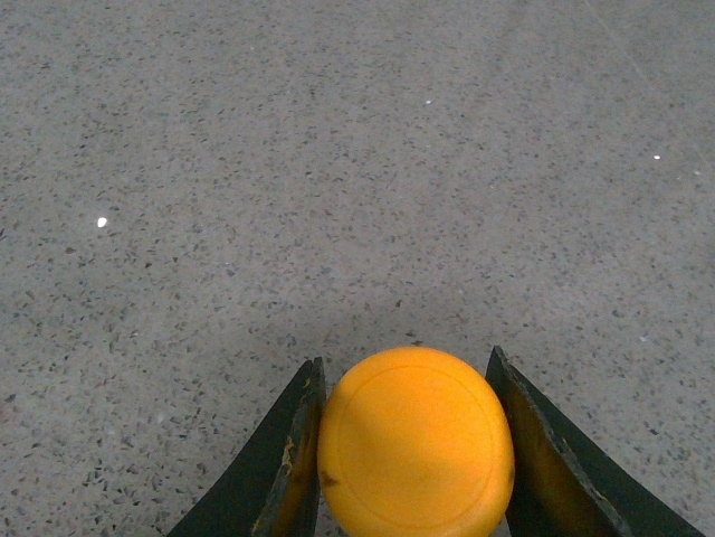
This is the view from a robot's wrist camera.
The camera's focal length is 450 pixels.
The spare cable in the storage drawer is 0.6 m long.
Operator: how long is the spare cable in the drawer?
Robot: 0.6 m
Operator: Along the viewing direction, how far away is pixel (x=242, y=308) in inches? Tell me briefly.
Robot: I'd say 6.7 in.
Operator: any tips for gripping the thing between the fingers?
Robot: Center the fingers on its widest part and close gently, since its smooth rounded sides could slip.
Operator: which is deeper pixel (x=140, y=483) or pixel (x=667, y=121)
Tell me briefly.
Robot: Farther: pixel (x=667, y=121)
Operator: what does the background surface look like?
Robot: Grey with dark speckles
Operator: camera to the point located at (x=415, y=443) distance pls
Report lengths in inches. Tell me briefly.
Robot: Depth: 3.0 in.
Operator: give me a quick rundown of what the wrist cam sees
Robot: A smooth, rounded orange object sits between two dark gripper fingers at the bottom of the view. The rest of the frame is a grey speckled surface with a few small white spots. Nothing else is on the surface in view.
